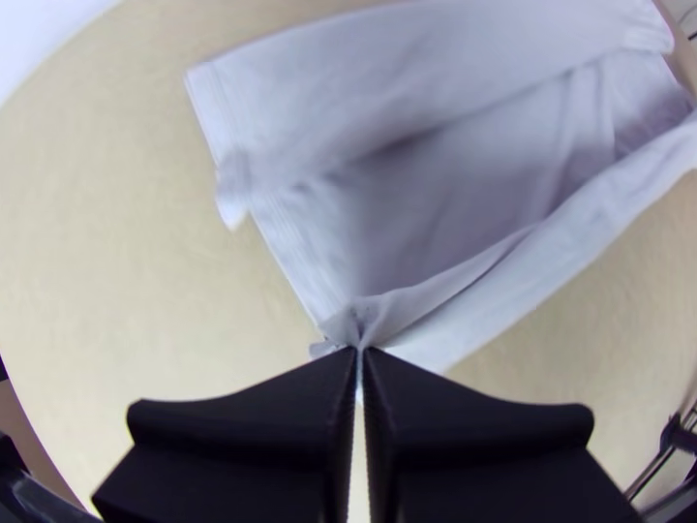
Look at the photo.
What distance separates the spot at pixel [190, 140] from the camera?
The depth is 20.3 cm.

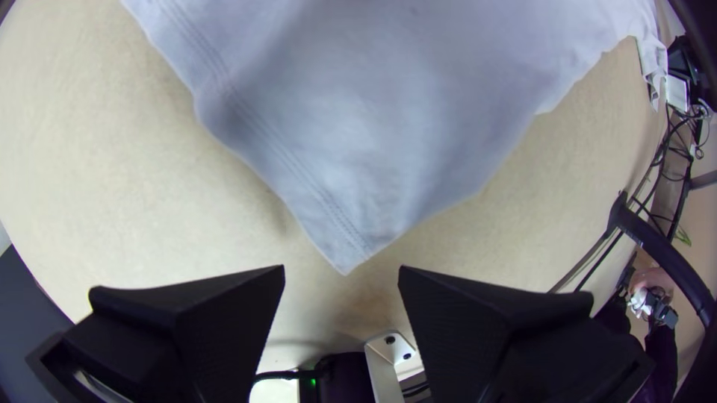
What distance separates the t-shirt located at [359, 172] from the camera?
The depth is 11.4 cm.

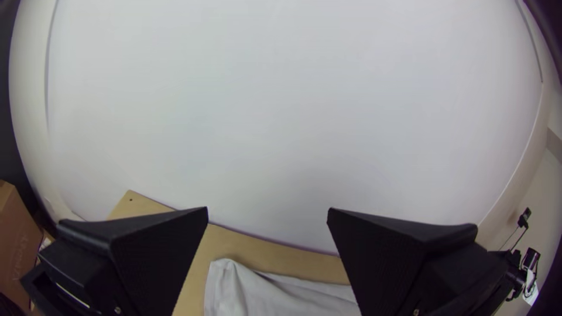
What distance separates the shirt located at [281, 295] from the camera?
The depth is 36.6 cm.

